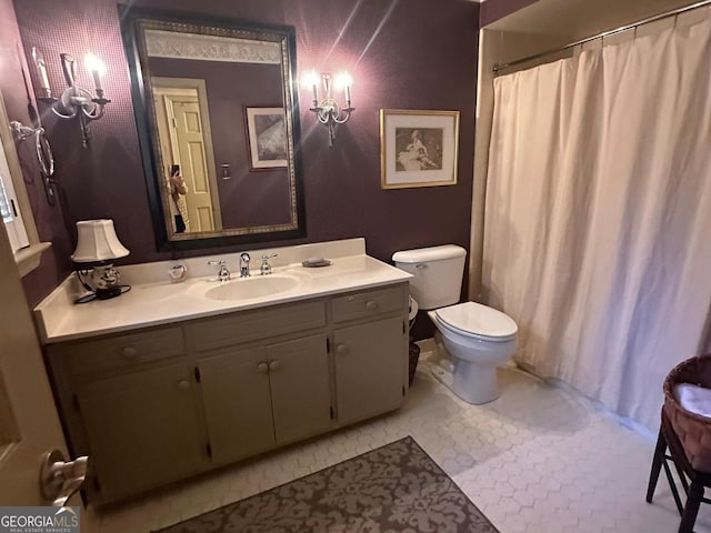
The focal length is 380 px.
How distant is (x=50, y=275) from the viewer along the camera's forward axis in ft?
4.99

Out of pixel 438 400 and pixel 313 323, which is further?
pixel 438 400

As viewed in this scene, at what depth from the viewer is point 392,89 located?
2254 millimetres

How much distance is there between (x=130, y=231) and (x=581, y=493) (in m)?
2.33

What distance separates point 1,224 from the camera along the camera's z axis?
55cm

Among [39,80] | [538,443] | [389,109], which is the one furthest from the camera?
[389,109]

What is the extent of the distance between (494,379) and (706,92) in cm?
164

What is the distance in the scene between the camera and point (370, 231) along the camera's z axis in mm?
2393

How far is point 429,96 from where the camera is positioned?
2.37 m

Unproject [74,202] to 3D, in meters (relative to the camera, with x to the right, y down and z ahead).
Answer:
(-1.25, -0.28, 1.71)

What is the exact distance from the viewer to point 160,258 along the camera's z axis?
190cm

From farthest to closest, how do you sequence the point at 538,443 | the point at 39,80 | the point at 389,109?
the point at 389,109, the point at 538,443, the point at 39,80

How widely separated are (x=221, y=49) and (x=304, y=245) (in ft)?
3.45

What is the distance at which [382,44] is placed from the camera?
2170mm

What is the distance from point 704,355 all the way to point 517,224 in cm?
118

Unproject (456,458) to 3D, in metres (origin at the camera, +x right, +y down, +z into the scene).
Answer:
(0.48, 0.92, 1.83)

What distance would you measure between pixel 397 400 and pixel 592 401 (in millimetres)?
1117

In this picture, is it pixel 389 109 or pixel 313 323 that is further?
pixel 389 109

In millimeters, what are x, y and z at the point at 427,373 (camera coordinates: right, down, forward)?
(474, 709, 2535)

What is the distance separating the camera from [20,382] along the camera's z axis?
546 millimetres

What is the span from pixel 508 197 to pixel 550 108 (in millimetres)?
569

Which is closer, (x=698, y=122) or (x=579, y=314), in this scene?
(x=698, y=122)

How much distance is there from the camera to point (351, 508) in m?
1.59
